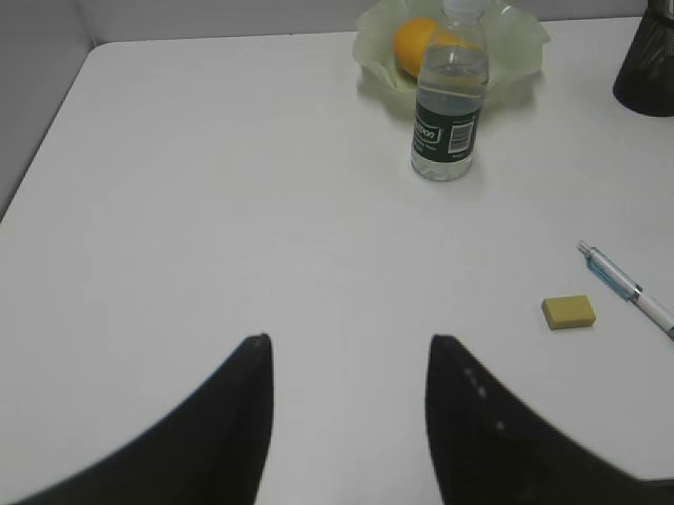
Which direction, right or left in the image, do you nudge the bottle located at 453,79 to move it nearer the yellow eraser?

right

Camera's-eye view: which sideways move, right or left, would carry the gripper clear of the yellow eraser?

left

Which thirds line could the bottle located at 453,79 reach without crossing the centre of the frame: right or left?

right

